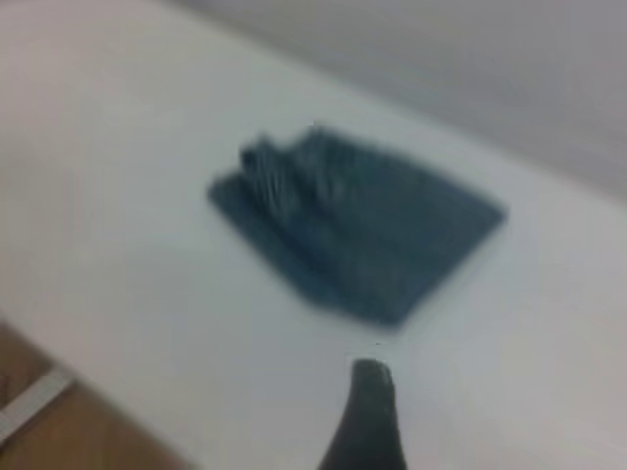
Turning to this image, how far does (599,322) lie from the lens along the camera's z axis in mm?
612

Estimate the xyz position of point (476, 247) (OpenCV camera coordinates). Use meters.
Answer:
(0.186, 0.008, 0.658)

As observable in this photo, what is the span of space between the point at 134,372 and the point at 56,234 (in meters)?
0.200

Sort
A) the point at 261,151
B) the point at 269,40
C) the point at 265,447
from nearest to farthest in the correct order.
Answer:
the point at 265,447 → the point at 261,151 → the point at 269,40

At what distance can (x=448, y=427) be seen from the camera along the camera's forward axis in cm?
52.3

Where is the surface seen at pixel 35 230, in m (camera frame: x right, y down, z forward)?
(-0.295, -0.010, 0.652)

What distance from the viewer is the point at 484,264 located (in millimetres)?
654

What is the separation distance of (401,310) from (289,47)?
60.3cm

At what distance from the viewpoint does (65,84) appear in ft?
2.707

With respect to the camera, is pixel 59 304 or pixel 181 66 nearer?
pixel 59 304

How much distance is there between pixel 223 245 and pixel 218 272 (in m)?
0.039

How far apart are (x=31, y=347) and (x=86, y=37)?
545mm

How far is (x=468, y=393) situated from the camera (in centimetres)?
54.6

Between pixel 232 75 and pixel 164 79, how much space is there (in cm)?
9.9

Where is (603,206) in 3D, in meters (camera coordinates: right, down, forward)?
(0.367, -0.042, 0.745)

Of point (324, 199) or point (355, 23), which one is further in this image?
point (355, 23)

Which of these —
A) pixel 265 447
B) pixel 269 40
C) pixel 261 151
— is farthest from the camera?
pixel 269 40

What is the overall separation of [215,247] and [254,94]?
0.987ft

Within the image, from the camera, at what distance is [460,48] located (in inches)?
33.52

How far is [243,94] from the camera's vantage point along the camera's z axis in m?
0.852

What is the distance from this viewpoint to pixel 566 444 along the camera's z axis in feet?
1.704

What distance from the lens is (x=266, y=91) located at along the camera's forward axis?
0.862m

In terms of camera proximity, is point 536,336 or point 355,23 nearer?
point 536,336
